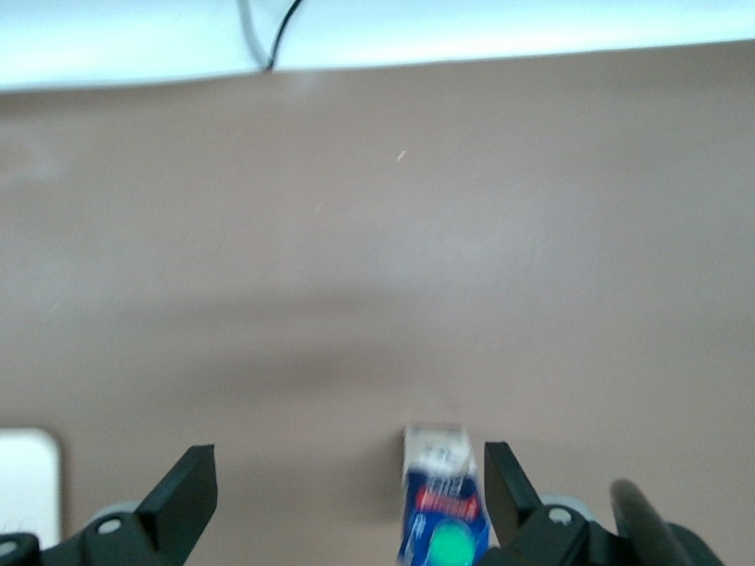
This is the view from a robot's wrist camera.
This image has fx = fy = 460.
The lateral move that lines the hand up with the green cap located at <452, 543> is 7.4 cm right.
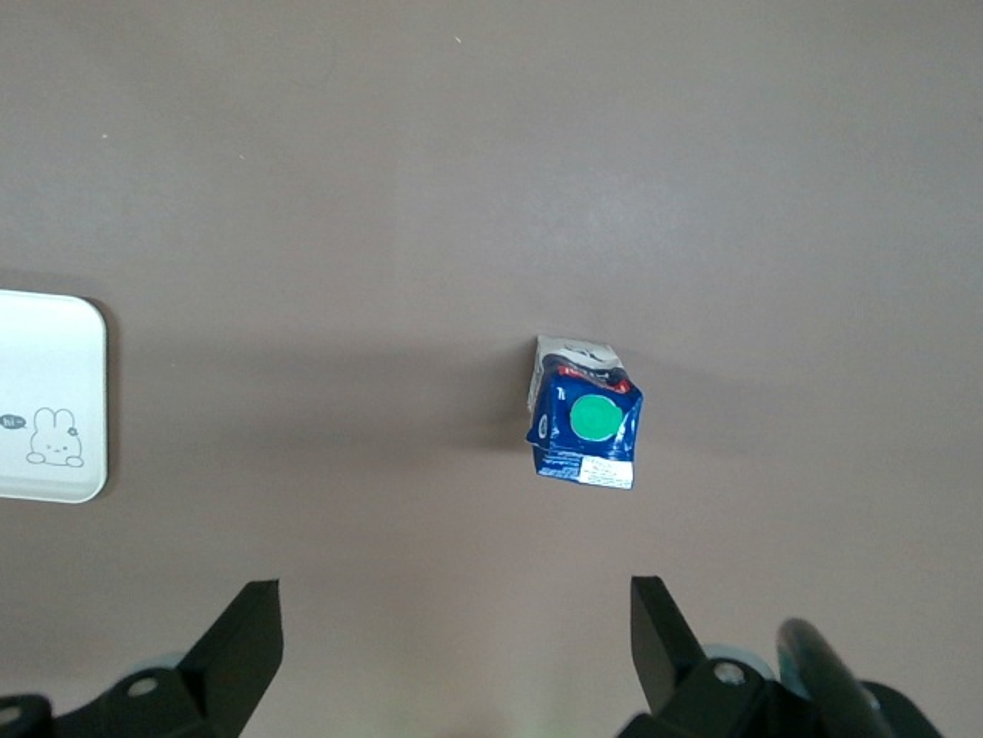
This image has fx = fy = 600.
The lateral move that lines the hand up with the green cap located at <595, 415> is 8.5 cm right.
